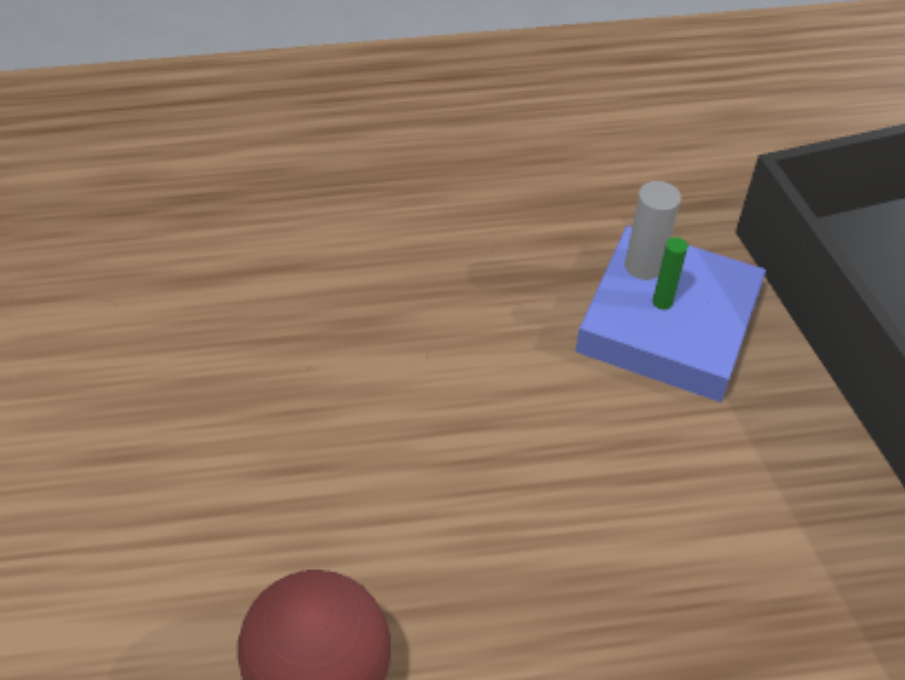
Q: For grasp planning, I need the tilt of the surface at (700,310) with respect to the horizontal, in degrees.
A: 0
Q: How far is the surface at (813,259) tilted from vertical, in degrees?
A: 0
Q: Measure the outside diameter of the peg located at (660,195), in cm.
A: 1.6
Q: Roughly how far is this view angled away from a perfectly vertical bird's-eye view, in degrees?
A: 39
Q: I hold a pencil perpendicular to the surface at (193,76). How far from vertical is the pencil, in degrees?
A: 0
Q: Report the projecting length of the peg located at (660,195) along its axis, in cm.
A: 4.0
